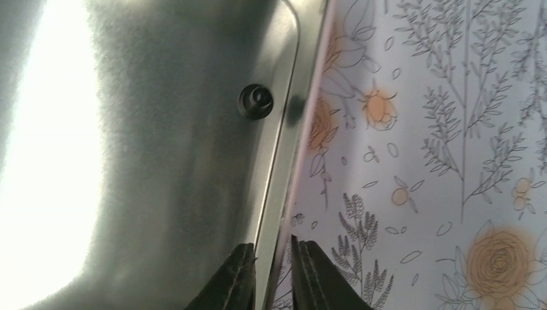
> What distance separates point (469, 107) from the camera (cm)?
~15.5 cm.
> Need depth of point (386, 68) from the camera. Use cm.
~14.6 cm.
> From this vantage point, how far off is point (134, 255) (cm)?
~13.3 cm.
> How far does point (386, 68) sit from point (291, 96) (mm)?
~52 mm.
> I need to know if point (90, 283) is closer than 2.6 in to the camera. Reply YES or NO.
NO.
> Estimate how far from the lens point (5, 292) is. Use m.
~0.121 m.
